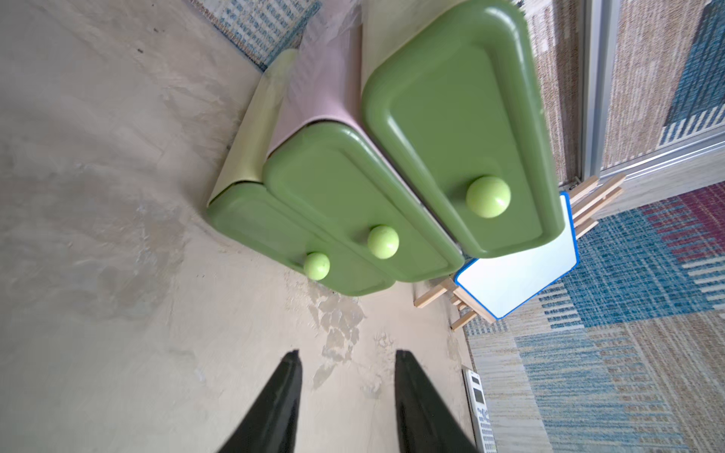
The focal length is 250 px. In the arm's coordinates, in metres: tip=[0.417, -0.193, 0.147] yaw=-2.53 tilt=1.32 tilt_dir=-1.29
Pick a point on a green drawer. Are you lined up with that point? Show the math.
Green drawer: pixel (326, 173)
Where the gripper would land if lowered vertically: (187, 395)
Gap right in the image ≈ -0.015 m, after correcting for the viewing angle (in raw pixels, the point is right of the landing spot)
Gap up in the image ≈ 0.092 m
Image right, in the arm's axes = (cos(yaw), sin(yaw)) = (cos(-2.53), sin(-2.53)) = (-0.819, -0.574)
Image up, in the arm's axes = (-sin(yaw), cos(yaw)) = (0.574, -0.819)
Move = gap right * image right + gap up * image up = -0.015 * (-0.819, -0.574) + 0.092 * (0.574, -0.819) = (0.065, -0.067) m
Target = tip + move = (0.417, -0.193) + (0.065, -0.067) = (0.482, -0.260) m
Distance to move = sqrt(0.065^2 + (-0.067)^2) = 0.093 m
Lined up (within 0.02 m)? 0.093 >= 0.02, so no
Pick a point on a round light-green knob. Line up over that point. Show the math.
Round light-green knob: pixel (489, 192)
Where the gripper would land if lowered vertically: (187, 395)
Gap right in the image ≈ 0.049 m
Gap up in the image ≈ 0.083 m
Image right, in the arm's axes = (cos(yaw), sin(yaw)) = (cos(-2.53), sin(-2.53)) = (-0.819, -0.574)
Image up, in the arm's axes = (-sin(yaw), cos(yaw)) = (0.574, -0.819)
Move = gap right * image right + gap up * image up = 0.049 * (-0.819, -0.574) + 0.083 * (0.574, -0.819) = (0.008, -0.096) m
Target = tip + move = (0.417, -0.193) + (0.008, -0.096) = (0.425, -0.289) m
Distance to move = sqrt(0.008^2 + (-0.096)^2) = 0.096 m
Lined up before moving (within 0.02 m)? 0.096 >= 0.02, so no
